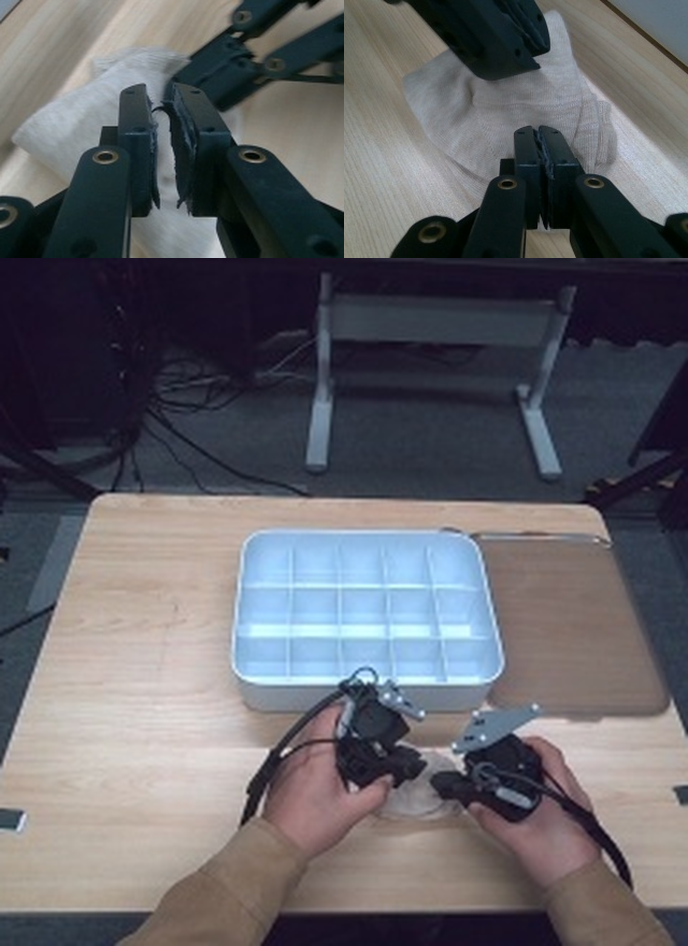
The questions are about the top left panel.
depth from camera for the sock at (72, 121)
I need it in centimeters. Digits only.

12

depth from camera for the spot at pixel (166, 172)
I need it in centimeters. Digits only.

14

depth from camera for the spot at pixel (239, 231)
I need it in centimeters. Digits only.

8

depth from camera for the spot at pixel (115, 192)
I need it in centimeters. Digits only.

6

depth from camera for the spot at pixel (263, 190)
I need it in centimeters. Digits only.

7

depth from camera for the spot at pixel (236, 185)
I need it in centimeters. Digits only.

7

